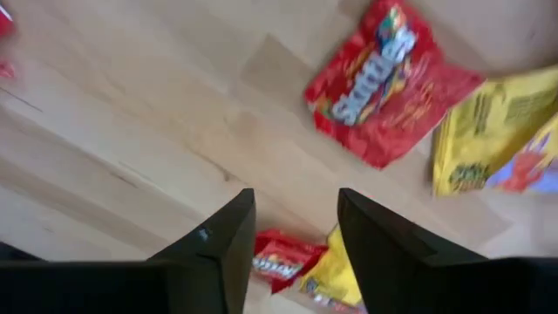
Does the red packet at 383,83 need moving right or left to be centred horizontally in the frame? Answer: left
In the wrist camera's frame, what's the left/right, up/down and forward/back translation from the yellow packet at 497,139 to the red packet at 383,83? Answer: 6.7 cm to the left; 2.9 cm up; 0.8 cm back
